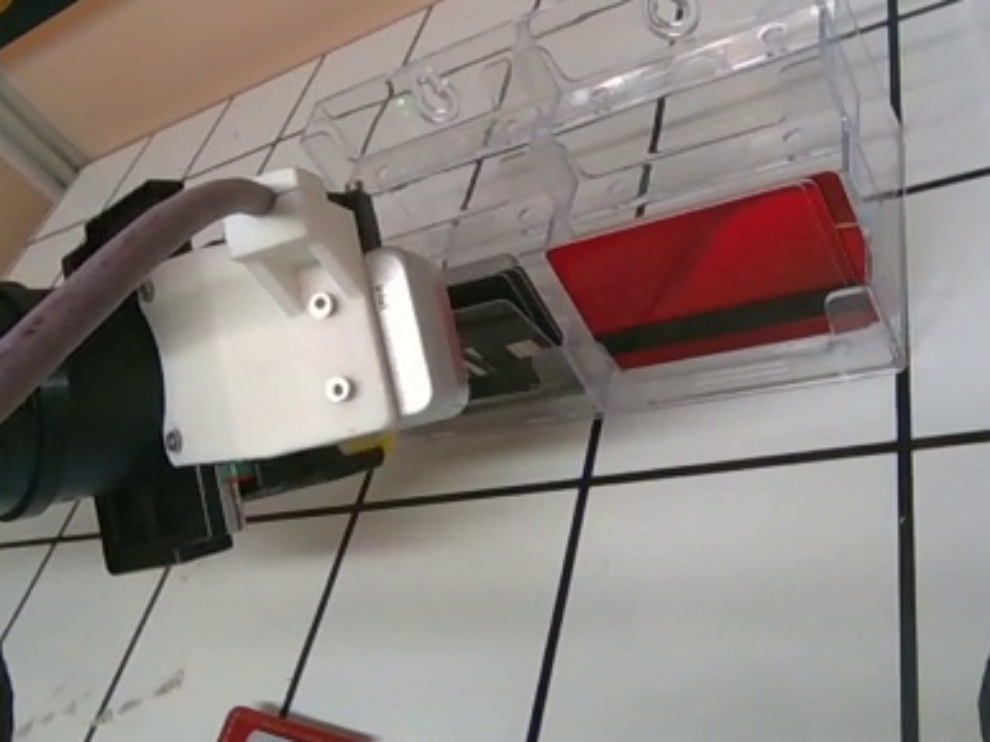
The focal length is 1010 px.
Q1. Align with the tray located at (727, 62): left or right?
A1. Right!

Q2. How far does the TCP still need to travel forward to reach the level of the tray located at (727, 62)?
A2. 14.6 inches in the pointing direction.

